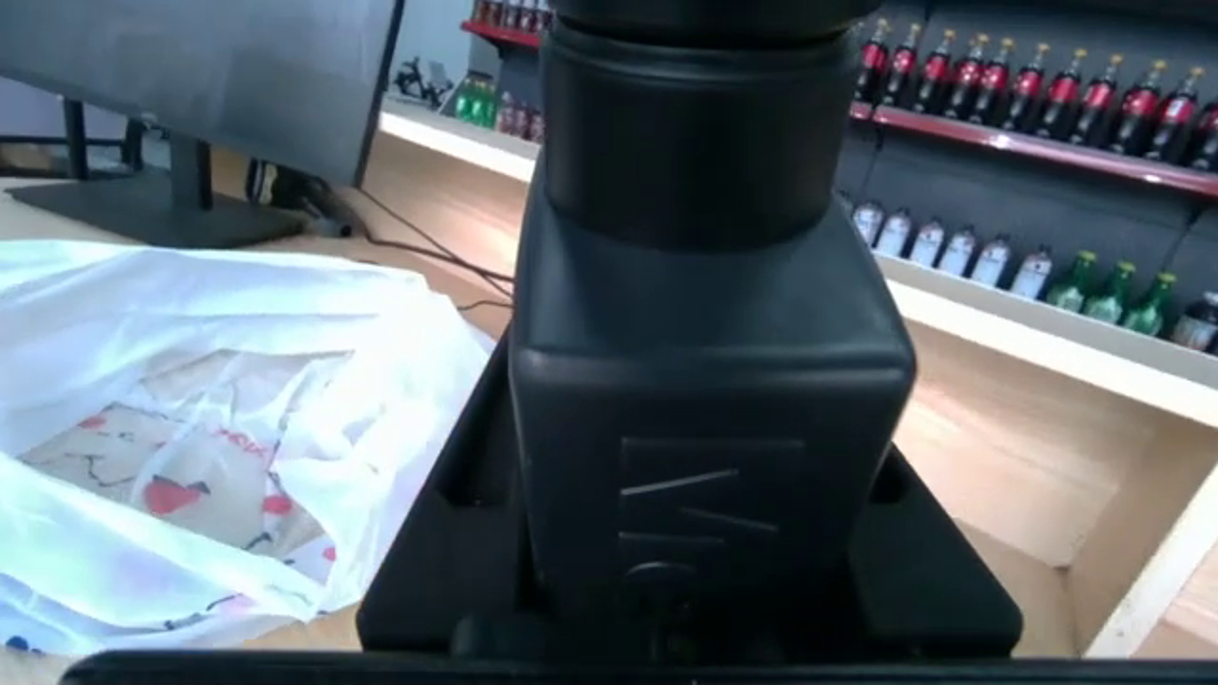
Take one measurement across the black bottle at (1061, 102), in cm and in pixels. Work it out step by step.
Physical size ~ 22.9 cm
Opposite edges: (1050, 137), (1078, 50)
Apparent size = sqrt((1078 - 1050)**2 + (137 - 50)**2) = 91 px
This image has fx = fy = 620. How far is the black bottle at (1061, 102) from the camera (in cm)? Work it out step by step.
Distance = focal length * physical size / apparent size = 620 * 22.9 / 91 = 156.0 cm
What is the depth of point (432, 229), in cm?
74.2
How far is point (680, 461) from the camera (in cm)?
6.1
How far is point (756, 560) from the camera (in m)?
0.07
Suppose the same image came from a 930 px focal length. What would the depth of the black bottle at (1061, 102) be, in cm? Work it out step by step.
Distance = focal length * physical size / apparent size = 930 * 22.9 / 91 = 234.0 cm
